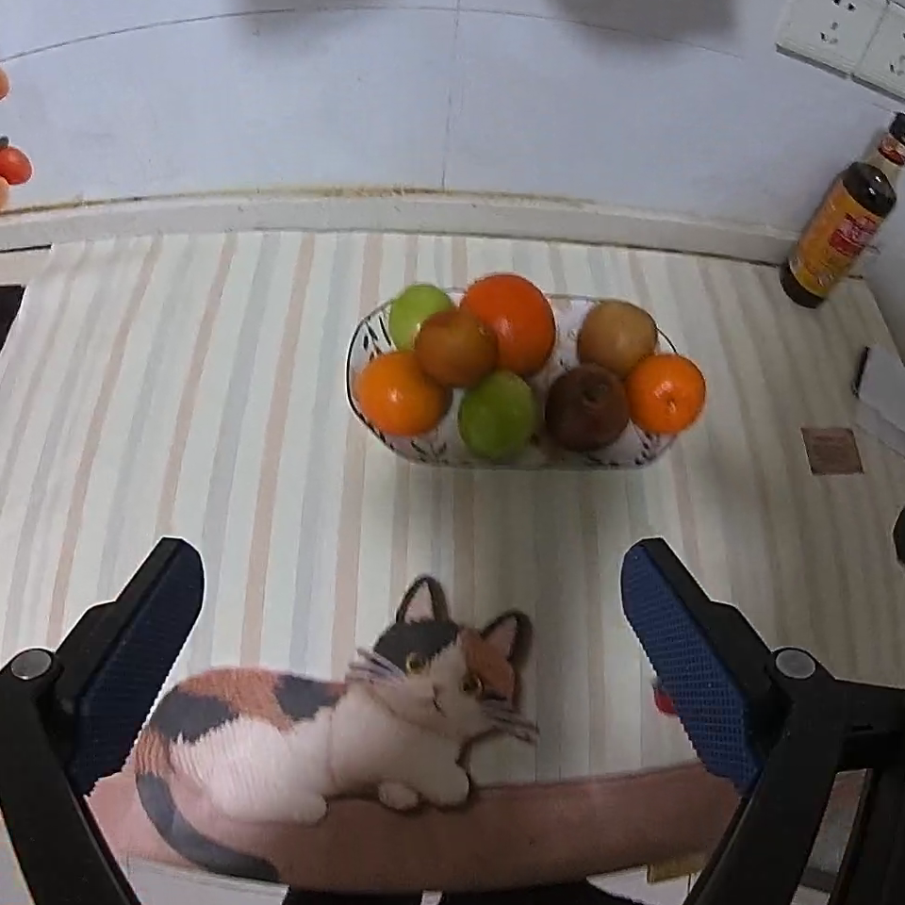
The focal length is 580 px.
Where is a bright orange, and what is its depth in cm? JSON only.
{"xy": [518, 313], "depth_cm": 41.7}
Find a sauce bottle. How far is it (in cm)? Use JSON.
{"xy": [858, 202], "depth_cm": 40.7}
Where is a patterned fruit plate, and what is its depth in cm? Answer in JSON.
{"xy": [439, 449], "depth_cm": 42.7}
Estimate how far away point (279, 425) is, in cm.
45.0
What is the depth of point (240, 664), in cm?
35.6
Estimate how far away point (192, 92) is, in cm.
42.2
